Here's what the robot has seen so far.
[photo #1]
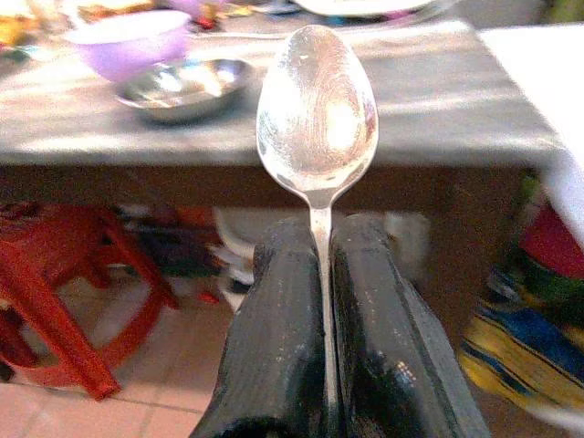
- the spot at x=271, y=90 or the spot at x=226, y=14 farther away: the spot at x=226, y=14
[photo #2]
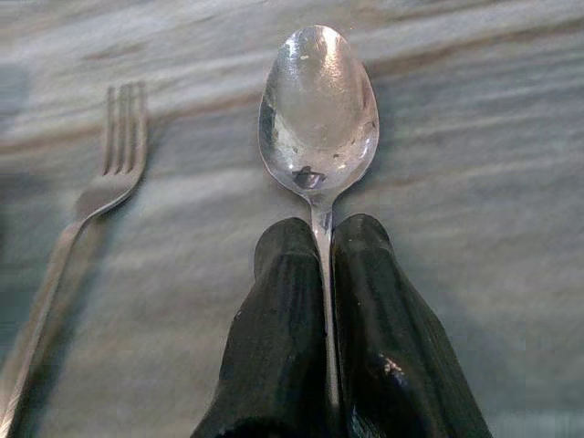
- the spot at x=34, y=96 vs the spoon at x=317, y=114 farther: the spot at x=34, y=96
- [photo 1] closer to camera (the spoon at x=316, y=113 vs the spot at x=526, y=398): the spoon at x=316, y=113
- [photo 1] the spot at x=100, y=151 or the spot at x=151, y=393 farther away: the spot at x=151, y=393
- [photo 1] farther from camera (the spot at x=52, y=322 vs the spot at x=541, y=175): the spot at x=52, y=322
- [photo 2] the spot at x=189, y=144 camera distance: 6 in
